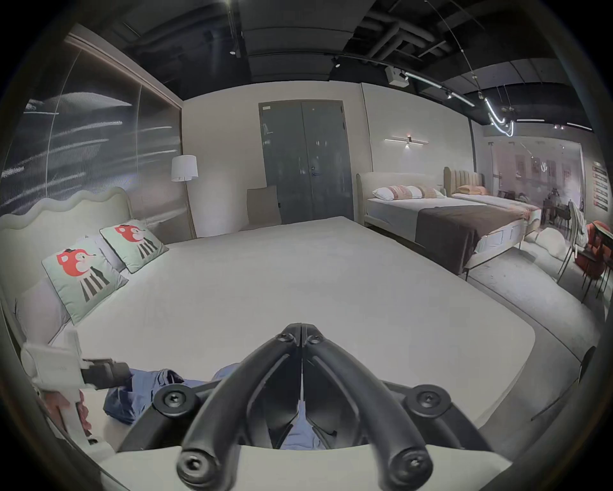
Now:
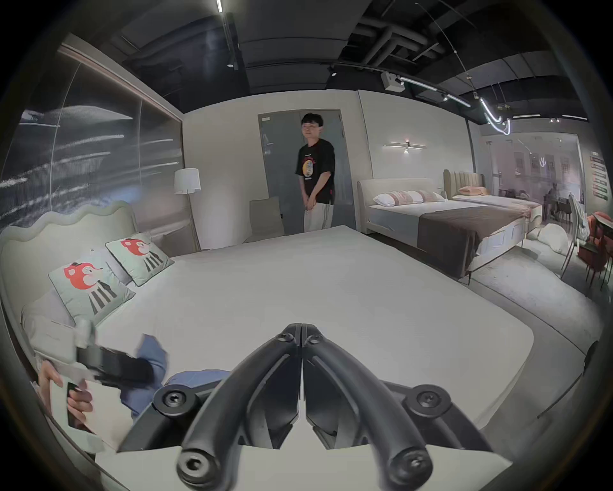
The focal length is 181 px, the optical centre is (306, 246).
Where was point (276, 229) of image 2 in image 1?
[273, 218]
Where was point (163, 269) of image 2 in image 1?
[157, 256]
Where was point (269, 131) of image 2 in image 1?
[269, 120]
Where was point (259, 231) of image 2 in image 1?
[256, 220]
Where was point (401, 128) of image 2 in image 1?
[403, 123]
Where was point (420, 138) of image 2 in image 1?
[422, 134]
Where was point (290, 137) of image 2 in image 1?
[290, 127]
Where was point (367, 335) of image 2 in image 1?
[366, 328]
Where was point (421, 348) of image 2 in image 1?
[423, 343]
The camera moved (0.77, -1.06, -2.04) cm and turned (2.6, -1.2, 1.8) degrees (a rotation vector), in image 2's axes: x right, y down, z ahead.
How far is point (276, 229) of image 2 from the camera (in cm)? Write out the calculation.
In image 1: (273, 218)
Lens distortion: small
With the camera's turn undone = (273, 218) rotated by (-2.6, 1.2, -1.8) degrees = (276, 227)
Disparity in y = 227 - 229 = -2 px, too small to triangulate
Depth by eye ~ 209.1 cm
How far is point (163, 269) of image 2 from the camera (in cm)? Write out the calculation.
In image 1: (157, 256)
Lens distortion: too large to triangulate
Depth by eye ~ 104.4 cm
